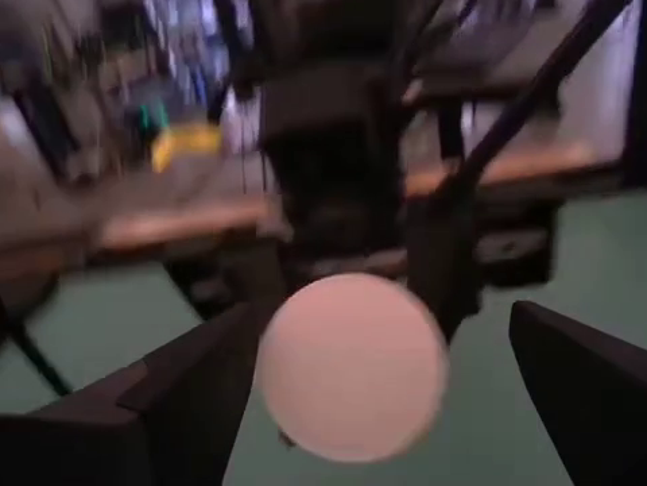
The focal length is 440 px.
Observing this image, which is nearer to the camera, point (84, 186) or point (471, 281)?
point (471, 281)

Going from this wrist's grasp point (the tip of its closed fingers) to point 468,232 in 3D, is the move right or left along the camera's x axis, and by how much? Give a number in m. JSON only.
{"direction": "right", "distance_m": 0.046}

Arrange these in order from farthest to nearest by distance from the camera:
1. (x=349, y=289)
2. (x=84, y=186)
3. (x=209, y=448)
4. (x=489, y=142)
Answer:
(x=84, y=186)
(x=489, y=142)
(x=349, y=289)
(x=209, y=448)

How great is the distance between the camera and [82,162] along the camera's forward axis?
13.747 feet

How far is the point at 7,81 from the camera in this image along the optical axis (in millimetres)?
3557

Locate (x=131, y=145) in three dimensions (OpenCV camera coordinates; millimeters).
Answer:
(-1825, -932, 4253)

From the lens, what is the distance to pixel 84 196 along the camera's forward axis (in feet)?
12.570

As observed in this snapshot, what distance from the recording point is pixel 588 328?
0.275 feet

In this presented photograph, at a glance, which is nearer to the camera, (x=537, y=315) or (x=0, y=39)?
(x=537, y=315)

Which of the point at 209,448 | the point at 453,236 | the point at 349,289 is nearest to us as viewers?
the point at 209,448

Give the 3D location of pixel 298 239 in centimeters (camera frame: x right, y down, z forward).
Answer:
(-1.1, -0.2, 20.6)

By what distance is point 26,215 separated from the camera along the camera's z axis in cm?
373.8

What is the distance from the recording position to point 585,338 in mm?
79

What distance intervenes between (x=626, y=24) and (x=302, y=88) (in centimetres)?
39.6

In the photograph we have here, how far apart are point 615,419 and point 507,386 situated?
25.1 cm

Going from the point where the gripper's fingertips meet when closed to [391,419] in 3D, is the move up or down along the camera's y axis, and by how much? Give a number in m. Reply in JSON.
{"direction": "down", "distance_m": 0.021}

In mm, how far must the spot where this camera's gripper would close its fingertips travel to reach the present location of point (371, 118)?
93

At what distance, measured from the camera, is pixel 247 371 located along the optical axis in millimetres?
98

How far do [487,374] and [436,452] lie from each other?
0.072 metres

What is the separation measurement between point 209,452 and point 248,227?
51.2cm

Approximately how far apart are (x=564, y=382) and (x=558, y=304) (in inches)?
11.94

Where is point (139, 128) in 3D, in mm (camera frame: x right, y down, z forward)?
(-1715, -1066, 4170)

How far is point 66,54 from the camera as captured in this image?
3.548 m

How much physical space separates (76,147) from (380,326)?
15.654 ft

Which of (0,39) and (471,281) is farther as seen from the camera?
(0,39)

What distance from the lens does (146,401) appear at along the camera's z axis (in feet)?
0.203

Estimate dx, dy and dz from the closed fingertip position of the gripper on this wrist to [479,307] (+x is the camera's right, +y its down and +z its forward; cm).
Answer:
(6.1, 1.2, 10.3)
